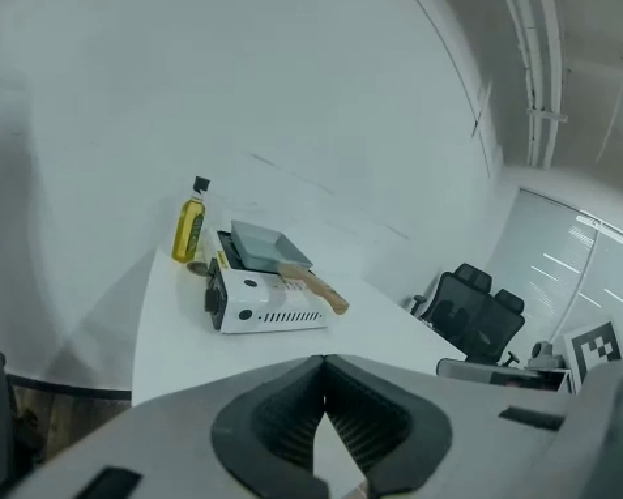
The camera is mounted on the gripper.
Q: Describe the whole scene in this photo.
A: A white table stands against a pale wall, holding a portable stove with a square, wooden-handled pan on it and a bottle of yellow liquid beside it. Dark office chairs, windows and a black-and-white marker board are visible on the right. The dark jaws of a gripper are in the foreground.
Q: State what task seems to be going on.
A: The gripper seems to be set up for a cooking task with the pan on the portable stove.
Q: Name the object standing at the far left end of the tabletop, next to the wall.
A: A bottle of yellow oil
Q: I want to know how far point <490, 260> is from the camera.
A: 1866 mm.
Q: How far does point <338, 209> lie from the point of view of this shot?
A: 760 mm.
Q: Going by depth from the camera, is point <355, 248> the nearer one relative to the pan located at <265, 246>? True or false?
A: False.
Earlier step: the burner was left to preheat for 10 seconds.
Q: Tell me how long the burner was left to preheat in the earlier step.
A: The burner was left to preheat for 10 seconds.
